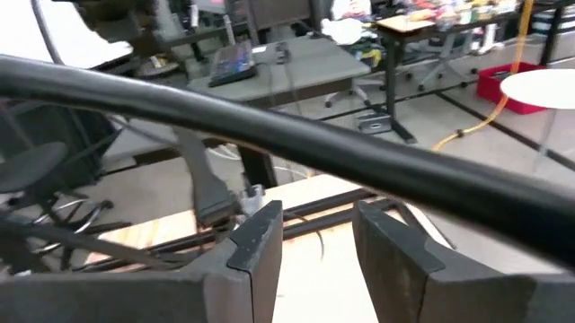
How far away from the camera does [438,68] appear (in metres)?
2.947

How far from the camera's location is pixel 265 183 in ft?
3.071

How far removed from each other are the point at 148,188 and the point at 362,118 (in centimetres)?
189.3

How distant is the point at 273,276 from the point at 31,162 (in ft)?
7.145

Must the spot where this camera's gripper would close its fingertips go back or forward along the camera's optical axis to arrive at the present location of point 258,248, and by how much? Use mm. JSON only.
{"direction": "back", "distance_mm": 42}

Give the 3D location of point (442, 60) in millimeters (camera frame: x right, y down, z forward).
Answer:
(1480, -1009, 2859)

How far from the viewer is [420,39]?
183.4 centimetres

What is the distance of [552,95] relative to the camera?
1.144 metres

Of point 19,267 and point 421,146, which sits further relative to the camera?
point 421,146

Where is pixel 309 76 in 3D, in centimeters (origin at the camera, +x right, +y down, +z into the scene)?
(4.6, -24.1, 81.7)

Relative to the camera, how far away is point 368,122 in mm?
2434

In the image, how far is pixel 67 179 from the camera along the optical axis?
8.086 ft

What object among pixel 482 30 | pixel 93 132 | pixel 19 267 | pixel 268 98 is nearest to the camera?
pixel 19 267

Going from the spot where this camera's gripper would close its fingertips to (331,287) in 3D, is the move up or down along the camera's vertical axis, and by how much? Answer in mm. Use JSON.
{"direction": "down", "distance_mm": 203}

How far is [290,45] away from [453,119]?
5.900 ft

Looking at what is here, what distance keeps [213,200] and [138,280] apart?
0.519 meters

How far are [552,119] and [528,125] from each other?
872 millimetres

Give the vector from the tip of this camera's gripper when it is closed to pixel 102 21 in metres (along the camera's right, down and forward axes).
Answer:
(-0.187, -0.149, 0.157)

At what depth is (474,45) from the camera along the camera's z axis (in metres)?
3.187

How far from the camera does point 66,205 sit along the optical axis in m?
2.110

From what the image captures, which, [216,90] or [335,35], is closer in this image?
[216,90]

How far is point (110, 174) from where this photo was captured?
104.48 inches

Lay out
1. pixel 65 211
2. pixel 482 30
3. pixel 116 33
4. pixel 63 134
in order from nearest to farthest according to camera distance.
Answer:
pixel 116 33 < pixel 65 211 < pixel 63 134 < pixel 482 30

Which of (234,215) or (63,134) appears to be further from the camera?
(63,134)

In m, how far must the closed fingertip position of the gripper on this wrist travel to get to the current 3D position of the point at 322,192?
0.609

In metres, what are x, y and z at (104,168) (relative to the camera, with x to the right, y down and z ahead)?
(-1.754, 0.056, 2.681)

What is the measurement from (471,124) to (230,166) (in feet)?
6.401
